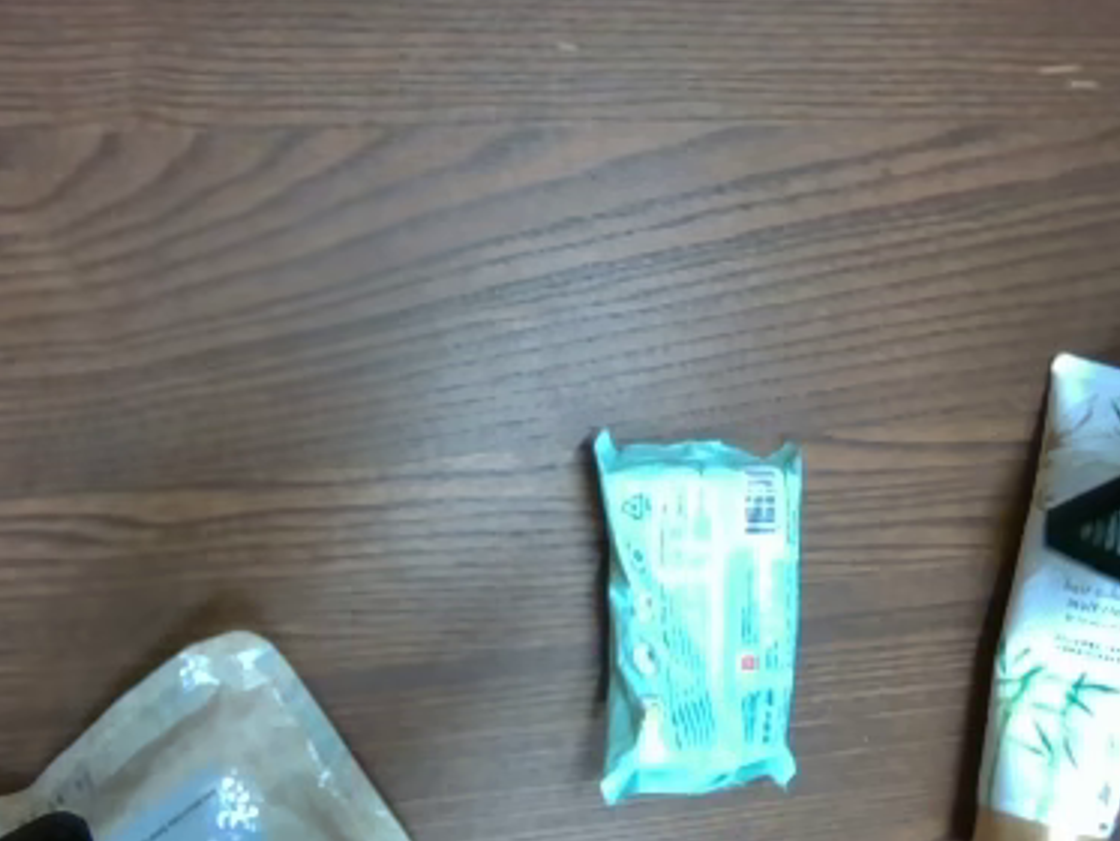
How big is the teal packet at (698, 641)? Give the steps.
Actual span ≈ 12.6 cm
Endpoints: (698, 443), (698, 791)
Span in the image = 791 - 443 = 348 px
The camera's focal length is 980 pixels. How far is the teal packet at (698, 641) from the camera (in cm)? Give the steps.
Distance from the camera = focal length · actual span / span in the image = 980 · 12.6 / 348 = 35.5 cm
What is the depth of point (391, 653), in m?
0.352
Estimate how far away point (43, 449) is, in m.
0.326
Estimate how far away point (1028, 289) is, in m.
0.401
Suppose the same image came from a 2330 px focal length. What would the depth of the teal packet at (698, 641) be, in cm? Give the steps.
Distance from the camera = focal length · actual span / span in the image = 2330 · 12.6 / 348 = 84.4 cm
